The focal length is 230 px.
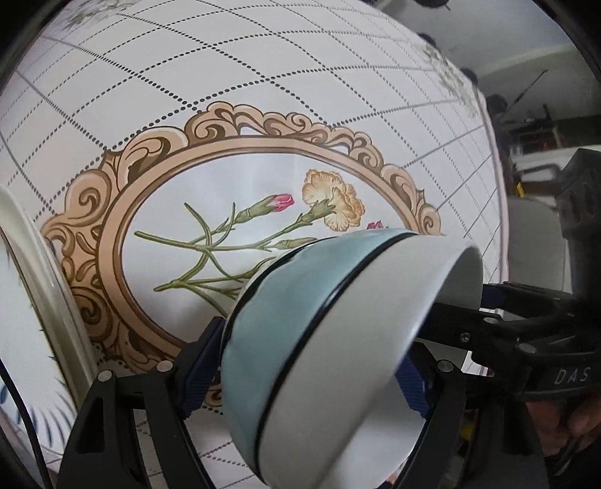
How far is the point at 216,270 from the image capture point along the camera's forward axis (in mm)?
120

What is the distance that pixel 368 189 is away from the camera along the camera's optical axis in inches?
6.17

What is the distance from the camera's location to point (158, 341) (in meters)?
0.107

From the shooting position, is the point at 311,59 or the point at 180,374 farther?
the point at 311,59

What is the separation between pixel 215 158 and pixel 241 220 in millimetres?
40

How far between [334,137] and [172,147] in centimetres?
10.7

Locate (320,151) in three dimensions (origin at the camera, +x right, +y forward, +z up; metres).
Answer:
(0.013, 0.141, 0.070)

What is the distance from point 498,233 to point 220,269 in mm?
395

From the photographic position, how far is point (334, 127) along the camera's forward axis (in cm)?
14.5

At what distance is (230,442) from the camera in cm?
12.2

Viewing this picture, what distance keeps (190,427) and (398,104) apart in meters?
0.320

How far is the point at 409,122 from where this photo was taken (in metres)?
0.177

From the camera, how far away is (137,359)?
0.101 m

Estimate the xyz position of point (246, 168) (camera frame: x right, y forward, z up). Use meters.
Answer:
(-0.031, 0.124, 0.051)

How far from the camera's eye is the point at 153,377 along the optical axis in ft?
0.217

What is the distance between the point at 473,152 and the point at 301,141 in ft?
0.904

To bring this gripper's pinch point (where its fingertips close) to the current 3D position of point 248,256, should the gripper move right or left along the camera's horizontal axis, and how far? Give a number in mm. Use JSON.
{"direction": "left", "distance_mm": 29}

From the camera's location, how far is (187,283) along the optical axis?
0.113m

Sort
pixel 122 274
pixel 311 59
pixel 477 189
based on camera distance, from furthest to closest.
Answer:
pixel 477 189 → pixel 311 59 → pixel 122 274

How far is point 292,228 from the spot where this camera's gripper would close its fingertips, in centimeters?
5.2

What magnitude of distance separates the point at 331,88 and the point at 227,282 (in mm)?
160

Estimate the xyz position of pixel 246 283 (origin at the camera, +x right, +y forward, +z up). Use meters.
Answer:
(-0.030, 0.124, -0.014)

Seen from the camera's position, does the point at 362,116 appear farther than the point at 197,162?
Yes

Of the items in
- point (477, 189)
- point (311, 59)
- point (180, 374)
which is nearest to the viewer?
point (180, 374)

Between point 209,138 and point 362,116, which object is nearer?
point 209,138

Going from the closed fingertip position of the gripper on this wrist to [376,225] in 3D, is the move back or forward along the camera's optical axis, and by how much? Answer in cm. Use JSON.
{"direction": "forward", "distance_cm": 2.9}

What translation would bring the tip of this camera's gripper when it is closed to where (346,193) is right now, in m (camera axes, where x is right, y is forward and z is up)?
(0.031, 0.019, 0.077)
